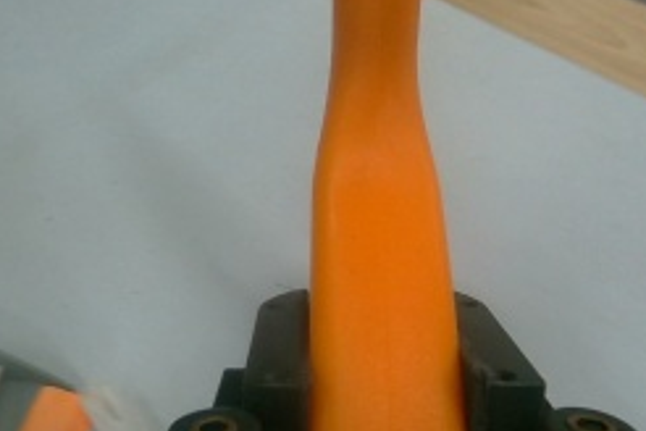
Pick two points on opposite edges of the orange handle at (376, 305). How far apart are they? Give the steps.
Real size ≈ 2.2 cm
Edges: (314, 308), (453, 302)
Apparent size = √((453 − 314)² + (308 − 302)²) = 139 px
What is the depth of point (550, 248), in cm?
19.5
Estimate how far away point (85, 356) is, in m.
0.181
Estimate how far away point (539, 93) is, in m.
0.240
